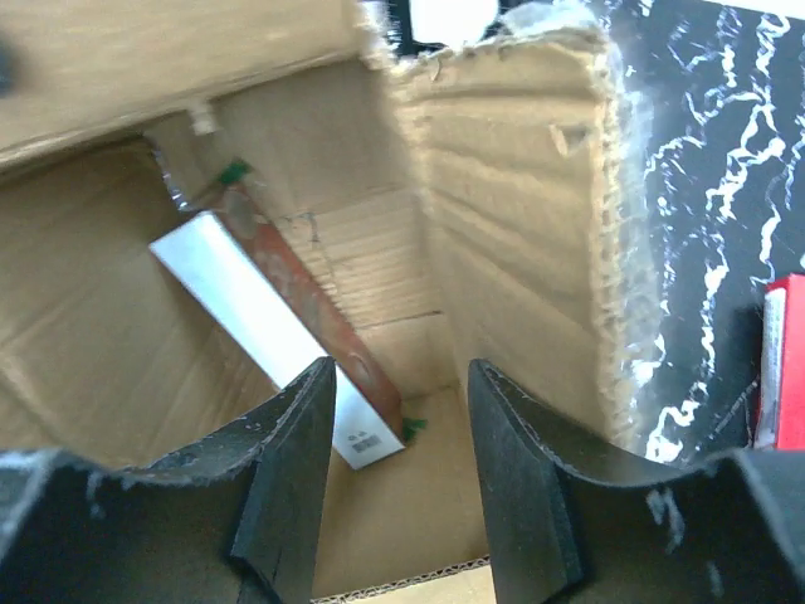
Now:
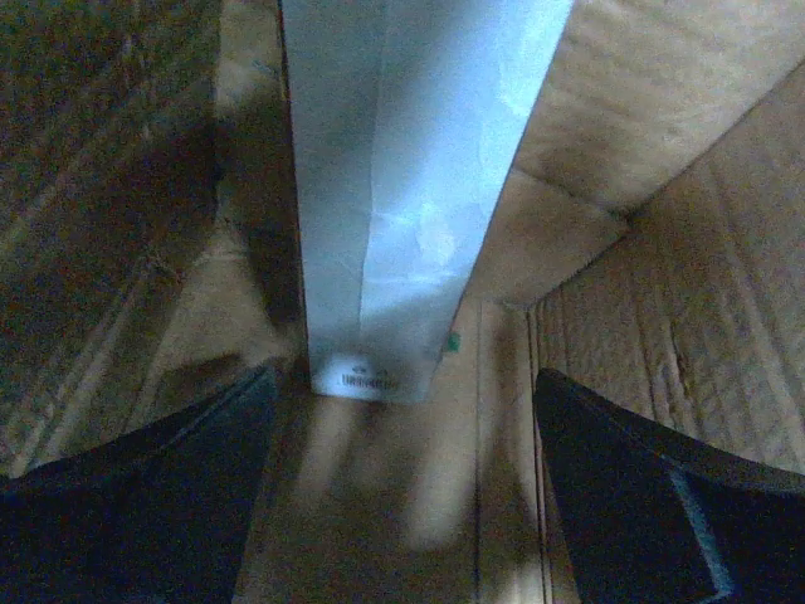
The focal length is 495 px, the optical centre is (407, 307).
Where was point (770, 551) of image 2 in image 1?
on the gripper
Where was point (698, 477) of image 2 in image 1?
on the gripper
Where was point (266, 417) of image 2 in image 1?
on the gripper
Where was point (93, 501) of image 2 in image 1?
on the gripper
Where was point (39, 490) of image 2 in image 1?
on the gripper
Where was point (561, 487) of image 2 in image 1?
on the gripper
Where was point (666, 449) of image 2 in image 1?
on the gripper
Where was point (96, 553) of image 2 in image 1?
on the gripper
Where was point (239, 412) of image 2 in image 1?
on the gripper
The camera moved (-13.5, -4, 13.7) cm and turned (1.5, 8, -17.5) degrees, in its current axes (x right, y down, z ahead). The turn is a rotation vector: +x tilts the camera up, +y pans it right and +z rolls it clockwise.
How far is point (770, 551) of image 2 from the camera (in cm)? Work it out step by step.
Same point in image 1: it moves with the camera, so can't triangulate
Estimated depth ≈ 5.5 cm
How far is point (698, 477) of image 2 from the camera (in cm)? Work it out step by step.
Same point in image 1: it moves with the camera, so can't triangulate
Estimated depth ≈ 6.5 cm
